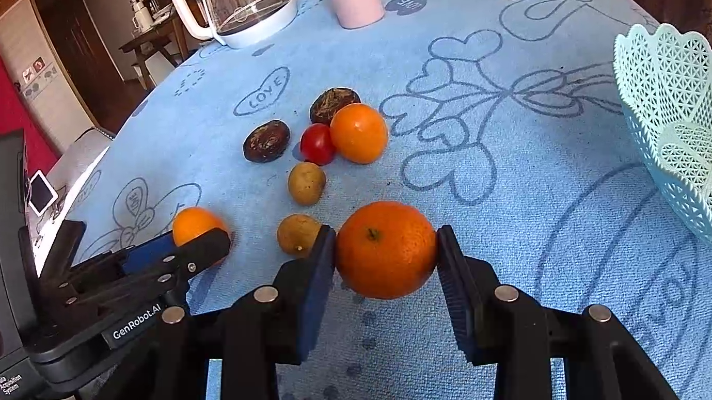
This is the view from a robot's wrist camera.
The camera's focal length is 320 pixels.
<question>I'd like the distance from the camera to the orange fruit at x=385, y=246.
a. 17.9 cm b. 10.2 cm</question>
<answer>b</answer>
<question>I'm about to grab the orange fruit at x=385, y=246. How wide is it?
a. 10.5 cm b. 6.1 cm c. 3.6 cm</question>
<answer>c</answer>
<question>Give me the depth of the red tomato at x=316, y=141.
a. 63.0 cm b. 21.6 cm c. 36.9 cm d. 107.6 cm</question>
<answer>b</answer>
